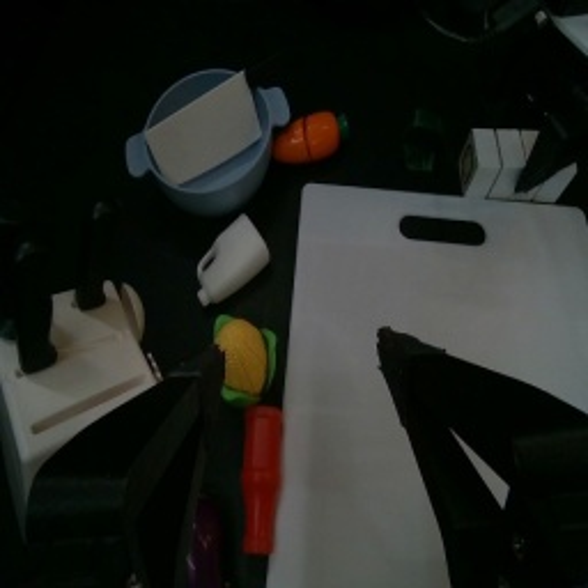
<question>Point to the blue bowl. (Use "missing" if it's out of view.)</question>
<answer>x=221, y=196</answer>
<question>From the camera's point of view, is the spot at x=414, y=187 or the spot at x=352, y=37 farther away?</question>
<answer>The spot at x=352, y=37 is the farther one.</answer>
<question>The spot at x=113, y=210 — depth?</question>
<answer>Around 18.8cm.</answer>
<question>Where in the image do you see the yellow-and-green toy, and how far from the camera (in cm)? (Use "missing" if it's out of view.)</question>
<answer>x=246, y=352, 25.2cm</answer>
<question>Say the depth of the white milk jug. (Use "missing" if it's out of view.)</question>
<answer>Maybe 33.0cm.</answer>
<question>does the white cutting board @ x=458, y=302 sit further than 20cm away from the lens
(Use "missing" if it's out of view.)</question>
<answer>Yes</answer>
